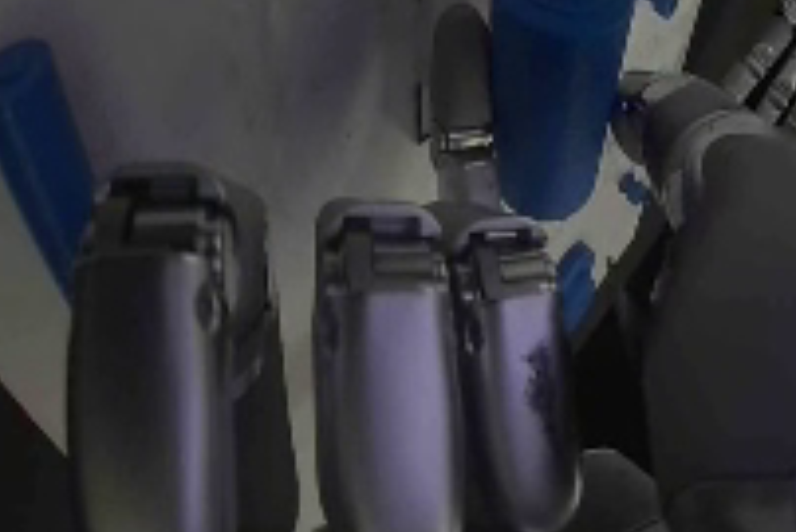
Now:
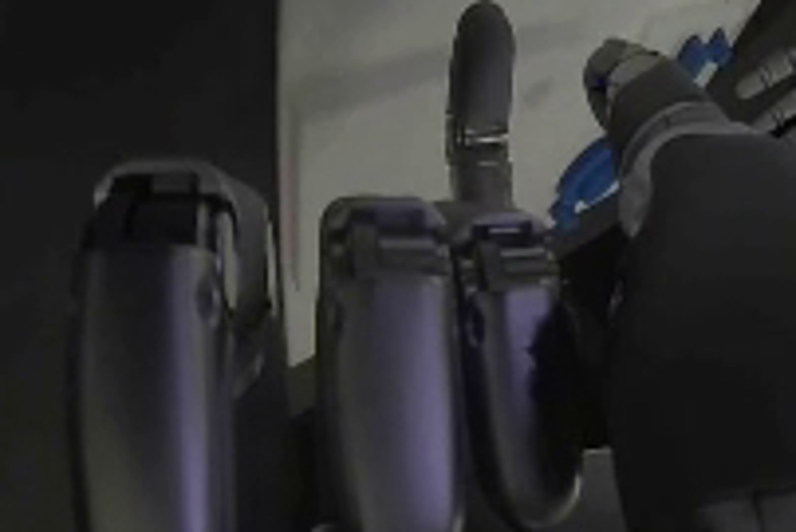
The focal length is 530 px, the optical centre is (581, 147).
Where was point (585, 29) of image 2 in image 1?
hidden
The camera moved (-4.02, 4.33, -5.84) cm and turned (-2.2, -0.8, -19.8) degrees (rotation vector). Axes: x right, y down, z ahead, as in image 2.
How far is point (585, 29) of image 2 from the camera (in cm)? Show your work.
In image 1: hidden, so can't triangulate
Depth by eye ≈ 27.0 cm
